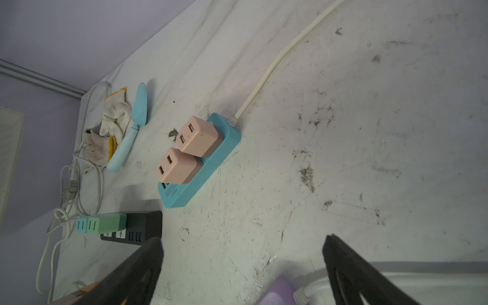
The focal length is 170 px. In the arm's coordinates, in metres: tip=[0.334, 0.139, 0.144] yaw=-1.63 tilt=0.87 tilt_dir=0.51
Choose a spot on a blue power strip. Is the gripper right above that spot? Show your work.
Blue power strip: at (177, 194)
Where the gripper would land: (298, 216)
Offset right in the picture ≈ -0.171 m
Offset up in the picture ≈ 0.024 m
Picture right, in the arm's axes = (cos(yaw), sin(yaw)) = (cos(-1.63), sin(-1.63)) = (-0.059, -0.998)
Picture up, in the arm's axes = (-sin(yaw), cos(yaw)) = (0.998, -0.059)
Move = offset right * picture right + offset up * picture up = -0.171 * (-0.059, -0.998) + 0.024 * (0.998, -0.059) = (0.034, 0.169) m
New position = tip + move = (0.334, 0.139) + (0.034, 0.169) = (0.368, 0.308) m
Length of the move = sqrt(0.034^2 + 0.169^2) = 0.172 m
Lined up (within 0.02 m)? 0.172 >= 0.02, so no
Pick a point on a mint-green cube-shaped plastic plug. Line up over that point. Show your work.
Mint-green cube-shaped plastic plug: at (104, 224)
Where the gripper would land: (298, 216)
Offset right in the picture ≈ -0.299 m
Offset up in the picture ≈ -0.022 m
Picture right, in the arm's axes = (cos(yaw), sin(yaw)) = (cos(-1.63), sin(-1.63)) = (-0.059, -0.998)
Picture up, in the arm's axes = (-sin(yaw), cos(yaw)) = (0.998, -0.059)
Move = offset right * picture right + offset up * picture up = -0.299 * (-0.059, -0.998) + (-0.022) * (0.998, -0.059) = (-0.004, 0.300) m
New position = tip + move = (0.334, 0.139) + (-0.004, 0.300) = (0.330, 0.439) m
Length of the move = sqrt((-0.004)^2 + 0.300^2) = 0.300 m
Lined up before the move (within 0.02 m)? 0.300 >= 0.02, so no
